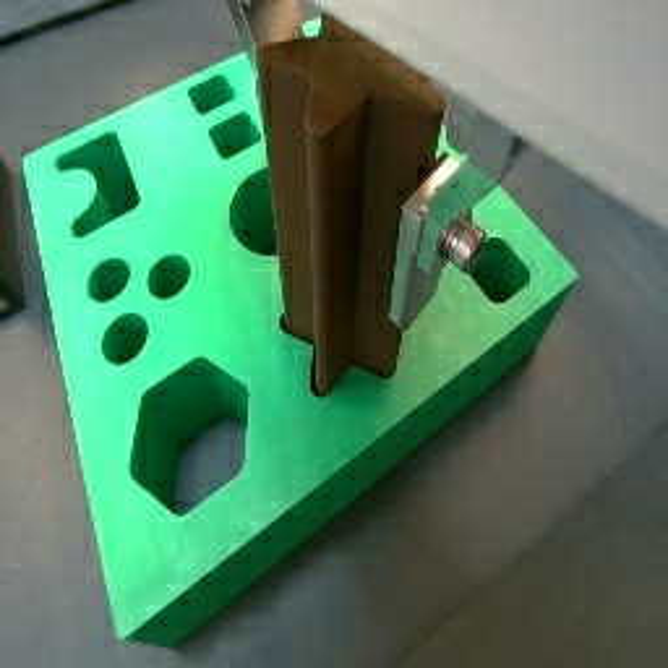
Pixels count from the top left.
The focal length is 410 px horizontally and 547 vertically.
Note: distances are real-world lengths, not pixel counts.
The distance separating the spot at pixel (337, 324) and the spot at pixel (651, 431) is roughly 19 centimeters.
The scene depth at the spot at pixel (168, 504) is 20 centimeters.
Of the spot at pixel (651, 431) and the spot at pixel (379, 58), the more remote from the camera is the spot at pixel (651, 431).
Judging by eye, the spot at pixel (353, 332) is 17 centimeters from the camera.
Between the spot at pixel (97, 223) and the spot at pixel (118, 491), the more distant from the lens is the spot at pixel (97, 223).
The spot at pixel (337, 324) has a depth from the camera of 15 centimeters.
